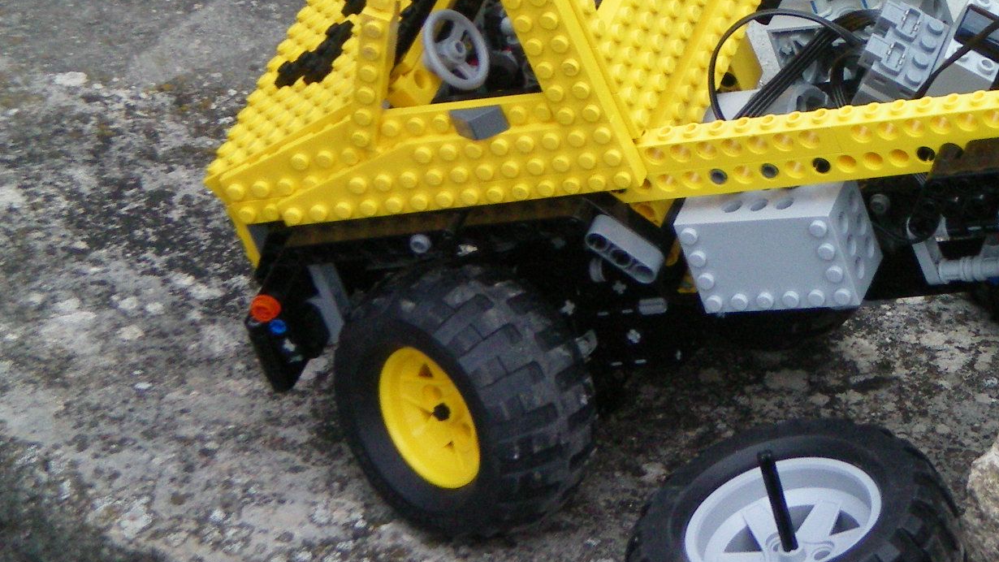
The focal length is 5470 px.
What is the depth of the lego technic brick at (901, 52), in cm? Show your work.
Edge pixels: (898, 0), (854, 105)
Physical size ≈ 3.3 cm
Size in the image = √((898 - 854)² + (105 - 0)²) = 114 px
Depth = focal length × physical size / size in the image = 5470 × 3.3 / 114 = 158.3 cm
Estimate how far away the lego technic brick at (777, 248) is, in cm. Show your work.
Edge pixels: (686, 261), (878, 242)
Physical size ≈ 5.5 cm
Size in the image = √((878 - 686)² + (261 - 242)²) = 193 px
Depth = focal length × physical size / size in the image = 5470 × 5.5 / 193 = 155.9 cm
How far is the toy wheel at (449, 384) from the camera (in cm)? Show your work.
Edge pixels: (464, 264), (464, 537)
Physical size ≈ 8.0 cm
Size in the image = 537 - 264 = 273 px
Depth = focal length × physical size / size in the image = 5470 × 8.0 / 273 = 160.3 cm
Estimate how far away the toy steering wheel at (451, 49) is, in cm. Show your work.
Edge pixels: (455, 10), (455, 89)
Physical size ≈ 2.2 cm
Size in the image = 89 - 10 = 79 px
Depth = focal length × physical size / size in the image = 5470 × 2.2 / 79 = 152.3 cm
